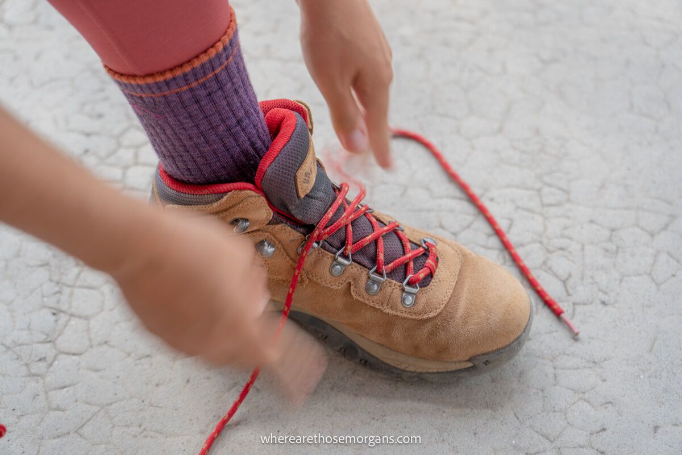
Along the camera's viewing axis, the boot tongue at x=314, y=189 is 18.7 inches out.
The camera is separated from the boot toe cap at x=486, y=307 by 19.9 inches.
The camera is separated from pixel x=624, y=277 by 22.7 inches.
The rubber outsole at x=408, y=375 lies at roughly 20.6 inches from the camera.
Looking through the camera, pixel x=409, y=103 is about 28.0 inches away.
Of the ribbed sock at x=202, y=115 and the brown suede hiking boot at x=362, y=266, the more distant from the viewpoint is the brown suede hiking boot.
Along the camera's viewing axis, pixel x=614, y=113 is 27.2 inches out.
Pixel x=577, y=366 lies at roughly 21.0 inches from the camera.
